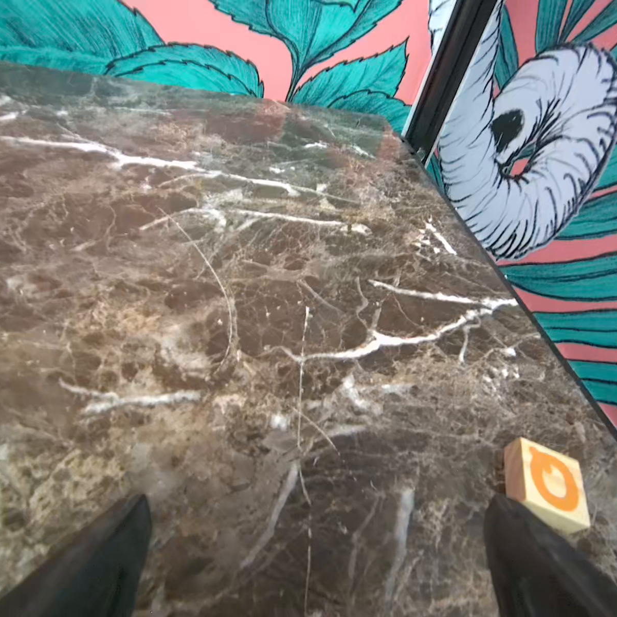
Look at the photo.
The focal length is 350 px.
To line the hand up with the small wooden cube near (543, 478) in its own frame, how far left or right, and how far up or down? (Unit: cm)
Right by 11 cm / down by 5 cm
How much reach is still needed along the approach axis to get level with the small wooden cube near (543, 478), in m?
0.05 m
